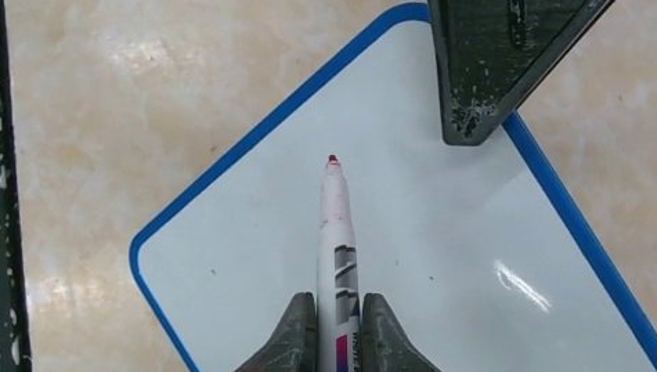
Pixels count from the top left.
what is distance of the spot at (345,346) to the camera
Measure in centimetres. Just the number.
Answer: 11.7
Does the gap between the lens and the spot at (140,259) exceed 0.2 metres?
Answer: yes
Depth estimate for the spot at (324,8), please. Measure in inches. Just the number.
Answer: 15.6
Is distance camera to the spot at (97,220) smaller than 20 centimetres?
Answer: no
